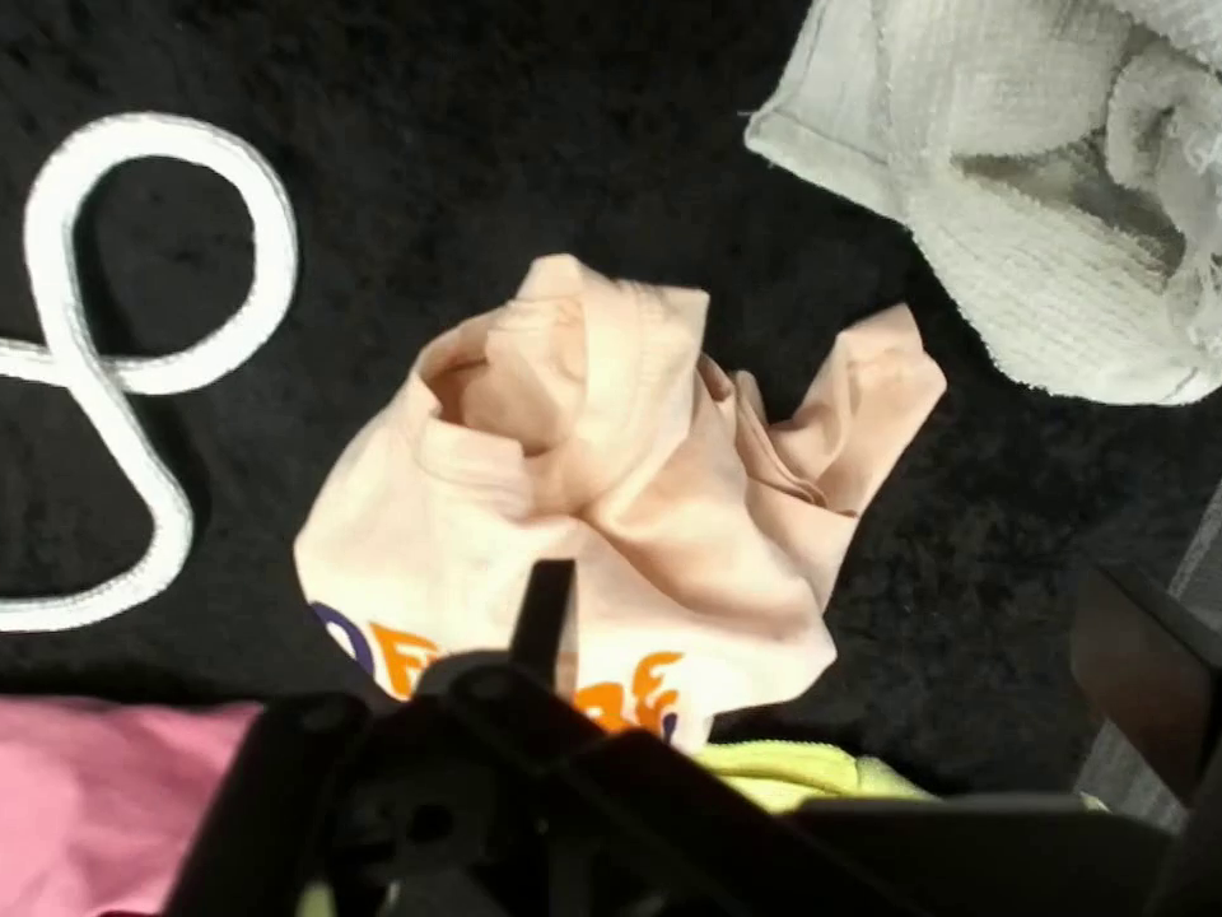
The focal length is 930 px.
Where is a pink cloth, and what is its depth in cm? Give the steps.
Position in the image: (568, 441)
Edges: (346, 448), (850, 537)
Size in the image = √((850 - 346)² + (537 - 448)²) = 512 px
Physical size ≈ 17.1 cm
Depth = focal length · physical size / size in the image = 930 · 17.1 / 512 = 31.1 cm
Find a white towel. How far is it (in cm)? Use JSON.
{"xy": [1105, 144], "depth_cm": 25.6}
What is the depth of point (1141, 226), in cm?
27.3
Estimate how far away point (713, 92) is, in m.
0.299
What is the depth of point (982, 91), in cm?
24.2
